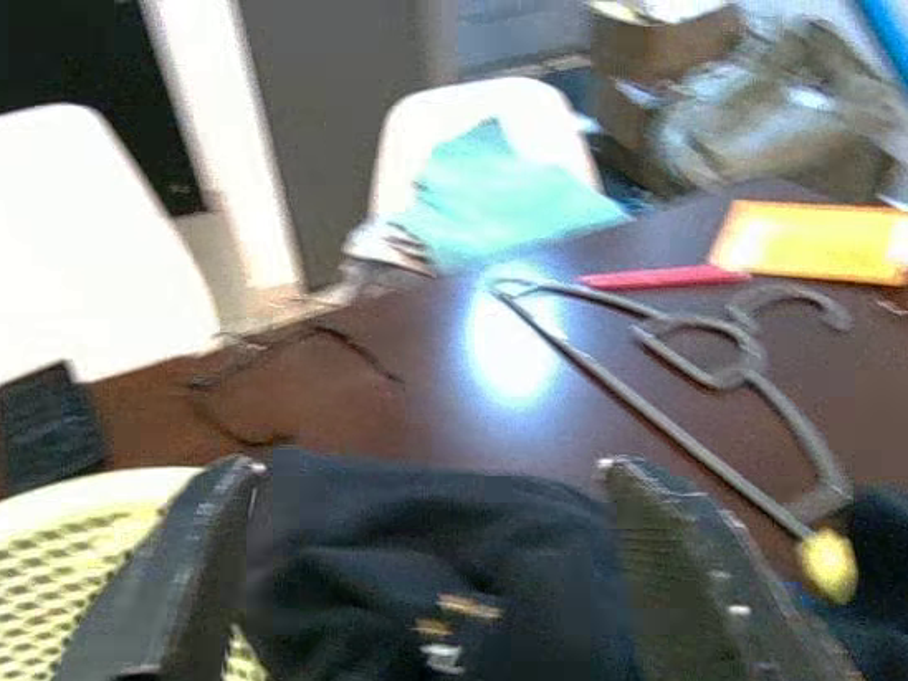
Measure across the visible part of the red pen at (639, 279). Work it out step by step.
True size: about 12.5 cm
Edge pixels: (583, 283), (743, 272)
Apparent size = sqrt((743 - 583)^2 + (283 - 272)^2) = 160 px
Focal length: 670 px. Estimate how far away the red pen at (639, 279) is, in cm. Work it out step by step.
Distance = focal length * true size / apparent size = 670 * 12.5 / 160 = 52.3 cm
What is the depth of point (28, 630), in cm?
29.8
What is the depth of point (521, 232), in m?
0.783
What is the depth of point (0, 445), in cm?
48.1
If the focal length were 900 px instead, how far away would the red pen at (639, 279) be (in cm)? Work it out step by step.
Distance = focal length * true size / apparent size = 900 * 12.5 / 160 = 70.3 cm
